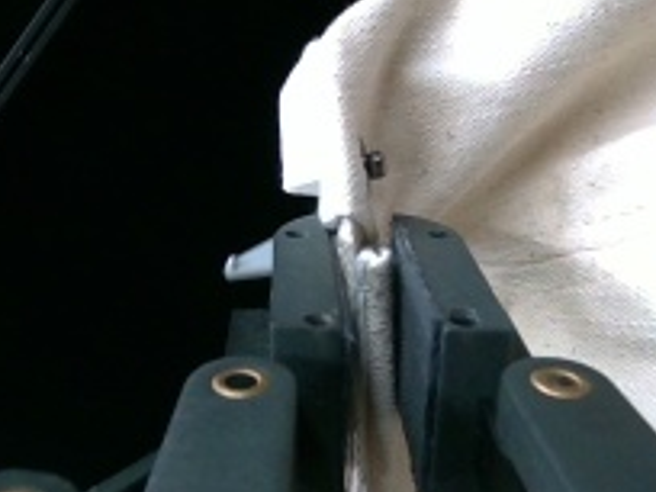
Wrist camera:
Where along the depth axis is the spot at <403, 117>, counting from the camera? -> 13.6 cm
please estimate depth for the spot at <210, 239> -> 127.0 cm
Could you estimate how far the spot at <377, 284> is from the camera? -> 10.0 cm
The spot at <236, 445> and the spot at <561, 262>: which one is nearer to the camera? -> the spot at <236, 445>
